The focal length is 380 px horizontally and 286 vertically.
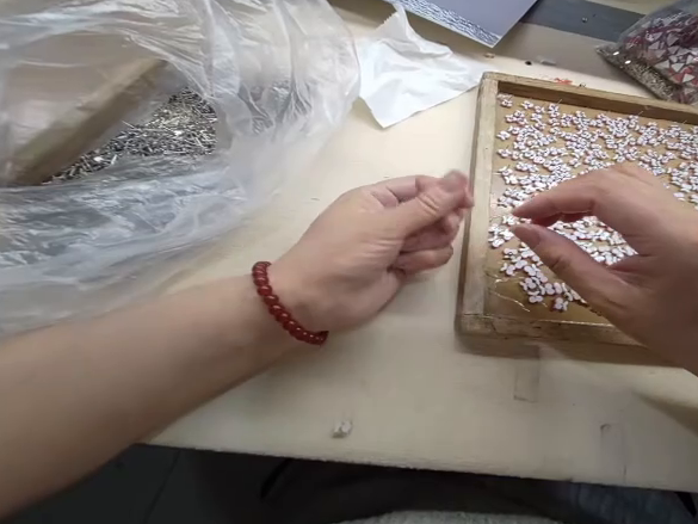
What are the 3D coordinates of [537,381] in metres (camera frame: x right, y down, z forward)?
(0.115, 0.096, 0.235)

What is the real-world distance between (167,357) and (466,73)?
0.330m

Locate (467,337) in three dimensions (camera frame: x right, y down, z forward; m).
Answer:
(0.074, 0.062, 0.243)

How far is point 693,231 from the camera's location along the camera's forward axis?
11.4 cm

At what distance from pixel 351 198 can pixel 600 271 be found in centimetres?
13.2

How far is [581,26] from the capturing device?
313 mm

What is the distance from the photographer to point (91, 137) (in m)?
0.269

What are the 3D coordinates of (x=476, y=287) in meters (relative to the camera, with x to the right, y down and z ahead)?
(0.077, 0.021, 0.228)

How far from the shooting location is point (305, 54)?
0.189 meters

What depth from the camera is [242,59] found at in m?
0.174

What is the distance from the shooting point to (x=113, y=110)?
26.6cm

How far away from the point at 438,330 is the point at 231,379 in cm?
11.1

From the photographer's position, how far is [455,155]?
0.280 m

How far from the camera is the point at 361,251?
0.180m

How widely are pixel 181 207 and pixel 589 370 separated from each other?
0.272 m

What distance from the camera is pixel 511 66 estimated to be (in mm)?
294
